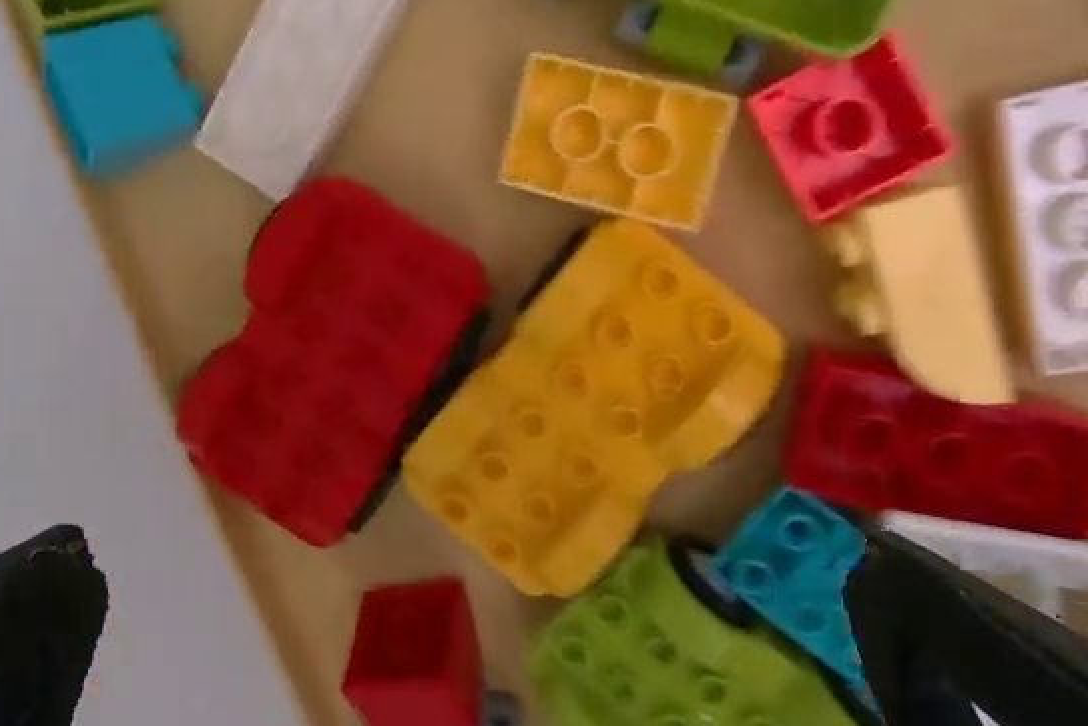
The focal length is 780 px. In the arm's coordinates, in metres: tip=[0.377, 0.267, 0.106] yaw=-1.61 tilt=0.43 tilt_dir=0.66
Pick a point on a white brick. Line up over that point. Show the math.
White brick: pixel (333, 6)
Spot straight below the gripper: (588, 379)
Gap right in the image ≈ -0.068 m
Gap up in the image ≈ 0.093 m
Image right, in the arm's axes = (cos(yaw), sin(yaw)) = (cos(-1.61), sin(-1.61)) = (-0.039, -0.999)
Image up, in the arm's axes = (-sin(yaw), cos(yaw)) = (0.999, -0.039)
Move = gap right × image right + gap up × image up = -0.068 × (-0.039, -0.999) + 0.093 × (0.999, -0.039) = (0.096, 0.064) m
Target = tip + move = (0.377, 0.267) + (0.096, 0.064) = (0.473, 0.331) m
Length of the move = √(0.096² + 0.064²) = 0.115 m
Lined up already (within 0.02 m)? 0.115 ≥ 0.02, so no
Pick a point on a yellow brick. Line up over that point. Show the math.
Yellow brick: pixel (618, 140)
Spot straight below the gripper: (588, 379)
Gap right in the image ≈ 0.007 m
Gap up in the image ≈ 0.057 m
Image right, in the arm's axes = (cos(yaw), sin(yaw)) = (cos(-1.61), sin(-1.61)) = (-0.039, -0.999)
Image up, in the arm's axes = (-sin(yaw), cos(yaw)) = (0.999, -0.039)
Move = gap right × image right + gap up × image up = 0.007 × (-0.039, -0.999) + 0.057 × (0.999, -0.039) = (0.057, -0.009) m
Target = tip + move = (0.377, 0.267) + (0.057, -0.009) = (0.434, 0.258) m
Length of the move = √(0.057² + (-0.009)²) = 0.058 m
Lined up already (within 0.02 m)? 0.058 ≥ 0.02, so no
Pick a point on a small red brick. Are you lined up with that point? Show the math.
Small red brick: pixel (849, 128)
Spot straight below the gripper: (588, 379)
Gap right in the image ≈ 0.058 m
Gap up in the image ≈ 0.059 m
Image right, in the arm's axes = (cos(yaw), sin(yaw)) = (cos(-1.61), sin(-1.61)) = (-0.039, -0.999)
Image up, in the arm's axes = (-sin(yaw), cos(yaw)) = (0.999, -0.039)
Move = gap right × image right + gap up × image up = 0.058 × (-0.039, -0.999) + 0.059 × (0.999, -0.039) = (0.057, -0.060) m
Target = tip + move = (0.377, 0.267) + (0.057, -0.060) = (0.434, 0.207) m
Length of the move = √(0.057² + (-0.060)²) = 0.083 m
Lined up (within 0.02 m)? 0.083 ≥ 0.02, so no
